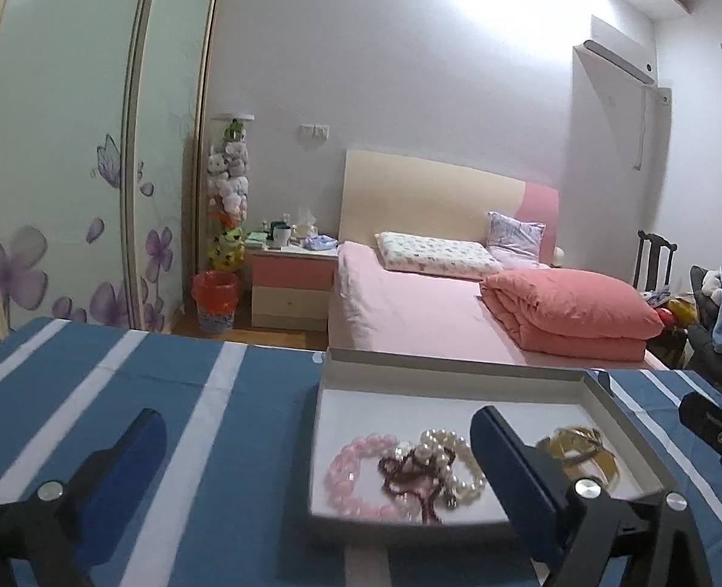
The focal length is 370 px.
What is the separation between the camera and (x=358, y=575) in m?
0.175

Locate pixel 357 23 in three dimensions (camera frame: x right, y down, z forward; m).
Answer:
(0.032, -1.639, 1.821)

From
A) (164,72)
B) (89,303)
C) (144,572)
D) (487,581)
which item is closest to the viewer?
(144,572)

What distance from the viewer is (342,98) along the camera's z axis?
197.6 centimetres

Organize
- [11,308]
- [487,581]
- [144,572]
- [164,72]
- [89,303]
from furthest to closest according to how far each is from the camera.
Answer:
[164,72], [89,303], [11,308], [487,581], [144,572]

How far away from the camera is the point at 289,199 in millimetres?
2139

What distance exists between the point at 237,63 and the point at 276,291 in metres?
1.403

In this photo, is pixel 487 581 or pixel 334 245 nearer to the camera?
pixel 487 581

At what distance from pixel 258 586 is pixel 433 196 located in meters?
2.193

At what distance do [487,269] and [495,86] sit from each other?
4.083ft

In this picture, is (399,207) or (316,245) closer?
(316,245)

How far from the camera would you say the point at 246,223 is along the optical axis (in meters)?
2.147

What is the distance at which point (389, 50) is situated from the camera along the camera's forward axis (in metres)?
1.900

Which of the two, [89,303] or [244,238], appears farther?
[244,238]

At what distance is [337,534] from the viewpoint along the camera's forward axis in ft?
0.611

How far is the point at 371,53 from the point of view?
1.897 meters

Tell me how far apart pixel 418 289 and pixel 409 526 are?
147.6 cm

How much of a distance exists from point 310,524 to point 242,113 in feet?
7.286

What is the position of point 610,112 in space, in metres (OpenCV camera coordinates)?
(1.962, -1.396, 2.129)

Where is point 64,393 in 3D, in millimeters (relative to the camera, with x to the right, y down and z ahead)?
(-283, 95, 263)

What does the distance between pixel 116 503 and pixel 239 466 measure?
0.657 feet

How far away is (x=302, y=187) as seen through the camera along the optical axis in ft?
6.966

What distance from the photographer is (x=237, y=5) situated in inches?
66.22
